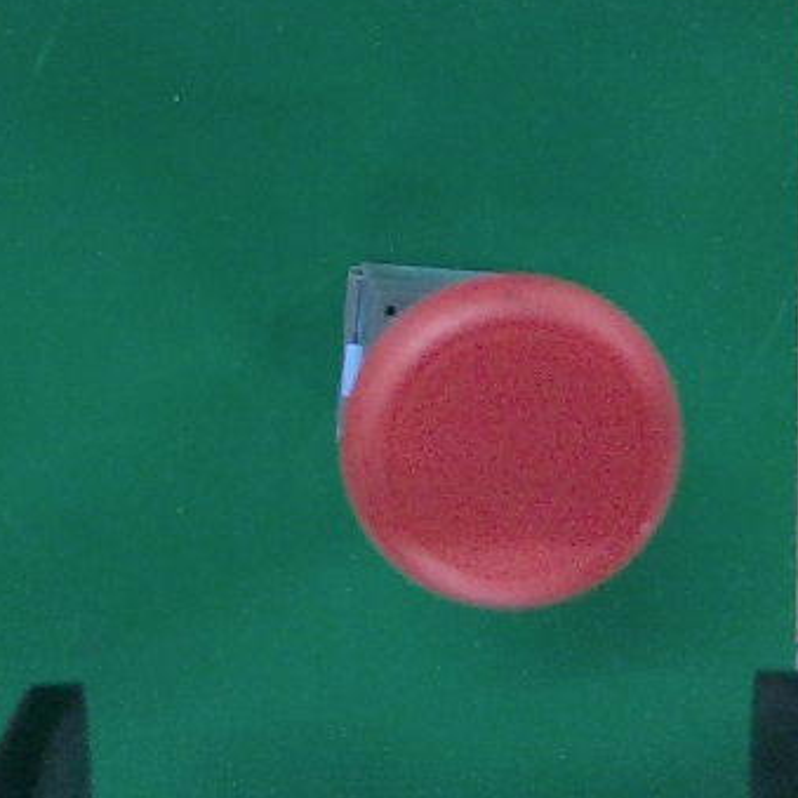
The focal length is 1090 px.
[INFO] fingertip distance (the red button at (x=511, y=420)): 6 cm
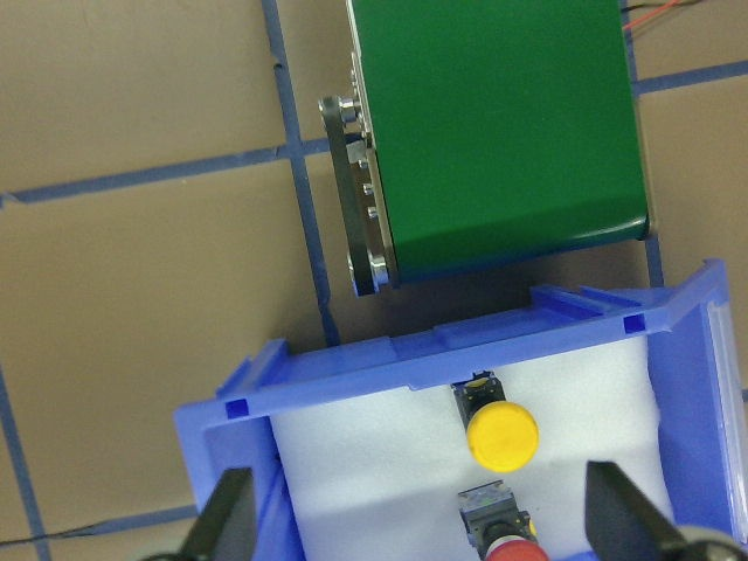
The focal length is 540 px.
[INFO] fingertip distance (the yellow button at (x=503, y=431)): 18 cm
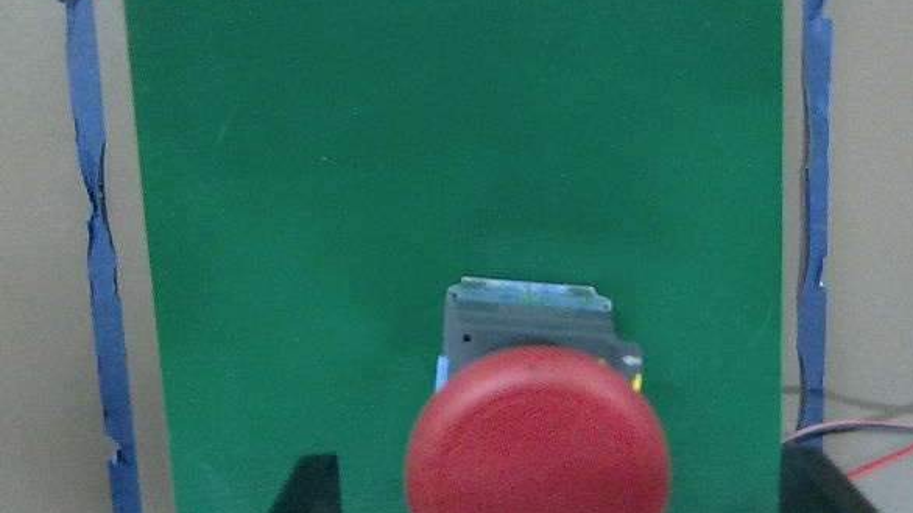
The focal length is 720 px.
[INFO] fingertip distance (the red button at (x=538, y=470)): 3 cm
